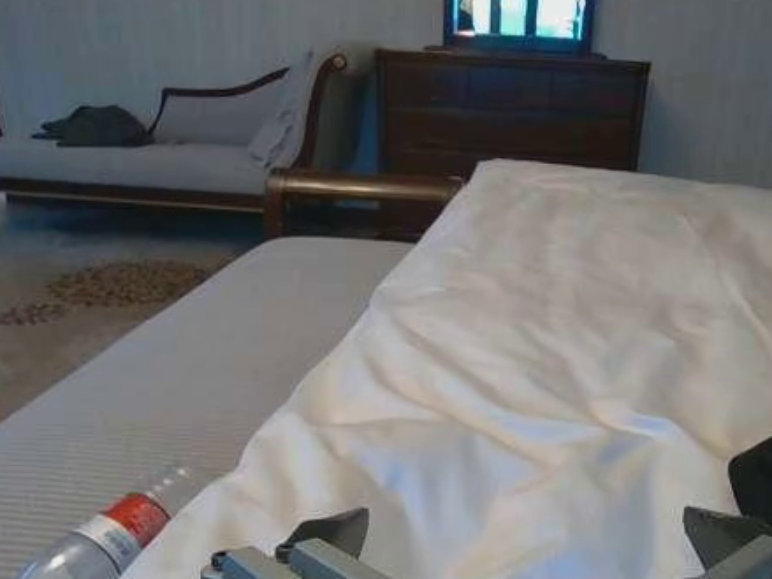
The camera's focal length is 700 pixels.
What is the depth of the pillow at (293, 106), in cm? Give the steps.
Physical span ≈ 45.3 cm
Endpoints: (265, 164), (313, 68)
Span in the image = √((313 − 265)² + (164 − 68)²) = 107 px
Depth = focal length × physical span / span in the image = 700 × 45.3 / 107 = 296.4 cm
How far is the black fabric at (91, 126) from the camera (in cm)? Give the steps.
Physical span ≈ 46.4 cm
Endpoints: (43, 126), (143, 126)
Span in the image = 143 − 43 = 100 px
Depth = focal length × physical span / span in the image = 700 × 46.4 / 100 = 324.8 cm
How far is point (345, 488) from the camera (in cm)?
41.5
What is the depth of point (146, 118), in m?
3.457
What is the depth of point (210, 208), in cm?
292.9
